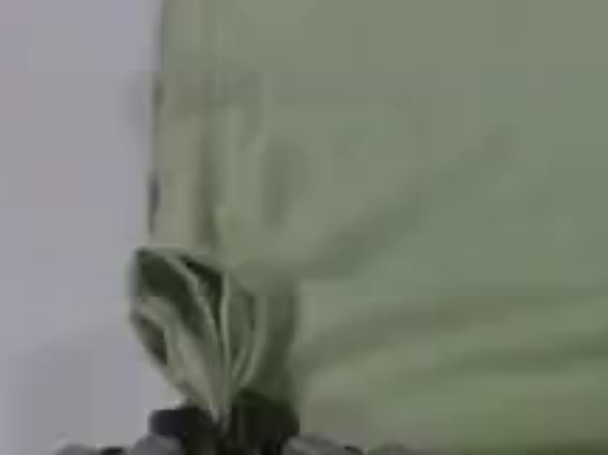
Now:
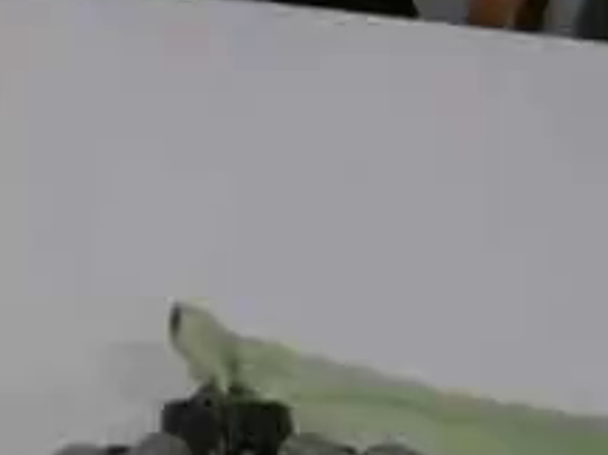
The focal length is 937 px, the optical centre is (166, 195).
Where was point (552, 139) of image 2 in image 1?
out of view
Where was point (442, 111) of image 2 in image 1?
out of view
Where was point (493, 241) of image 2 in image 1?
out of view
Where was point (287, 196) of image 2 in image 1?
out of view
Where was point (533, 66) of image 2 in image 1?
out of view
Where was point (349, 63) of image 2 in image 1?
out of view
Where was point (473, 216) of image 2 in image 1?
out of view
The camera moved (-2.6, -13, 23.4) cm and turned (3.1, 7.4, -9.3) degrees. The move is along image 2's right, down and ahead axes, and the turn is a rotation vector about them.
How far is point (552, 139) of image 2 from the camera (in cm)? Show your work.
In image 1: out of view, so can't triangulate
Estimated depth: about 28.8 cm
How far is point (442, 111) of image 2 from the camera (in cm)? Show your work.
In image 1: out of view, so can't triangulate
Estimated depth: about 29.8 cm
